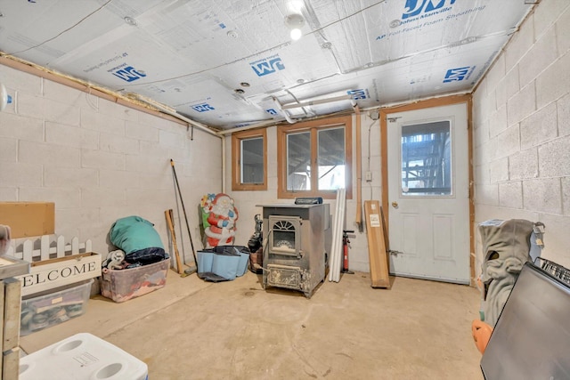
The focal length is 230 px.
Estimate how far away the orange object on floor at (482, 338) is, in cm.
139.3
